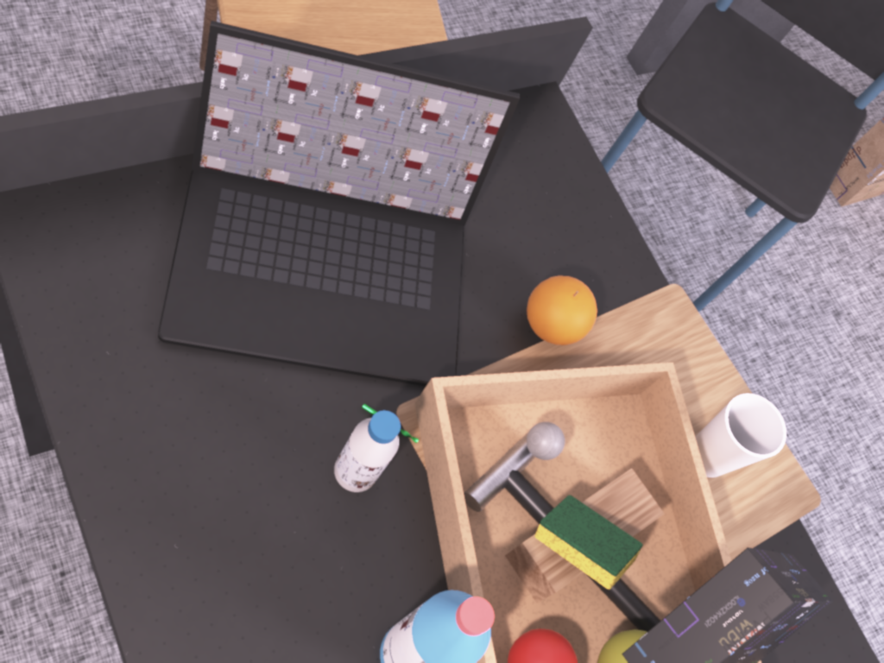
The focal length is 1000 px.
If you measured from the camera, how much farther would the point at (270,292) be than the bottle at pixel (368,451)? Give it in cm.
15.6
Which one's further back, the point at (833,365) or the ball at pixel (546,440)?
point at (833,365)
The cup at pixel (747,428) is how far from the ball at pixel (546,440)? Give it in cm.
26.7
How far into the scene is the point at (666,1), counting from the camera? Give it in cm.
256.9
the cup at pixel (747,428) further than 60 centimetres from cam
yep
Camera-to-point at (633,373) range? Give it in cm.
116.3
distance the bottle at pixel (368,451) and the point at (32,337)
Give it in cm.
38.4
